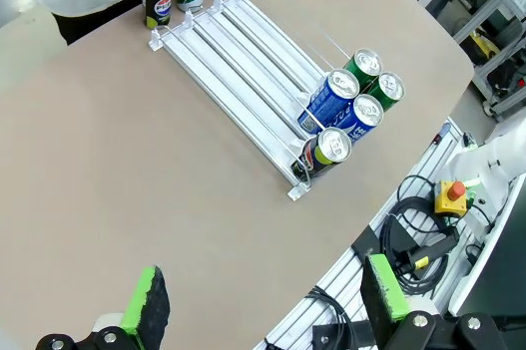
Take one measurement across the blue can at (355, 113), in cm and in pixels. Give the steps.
Actual size ≈ 4.7 cm
Edges: (348, 105), (370, 129)
Size in pixels = sqrt((370 - 348)^2 + (129 - 105)^2) = 33 px
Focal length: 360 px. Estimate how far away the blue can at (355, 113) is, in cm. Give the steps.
Depth = focal length * actual size / size in pixels = 360 * 4.7 / 33 = 51.3 cm
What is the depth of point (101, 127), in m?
0.56
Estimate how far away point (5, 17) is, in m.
1.53
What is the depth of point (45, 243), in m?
0.48
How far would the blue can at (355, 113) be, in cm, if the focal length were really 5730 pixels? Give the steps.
Depth = focal length * actual size / size in pixels = 5730 * 4.7 / 33 = 816.1 cm
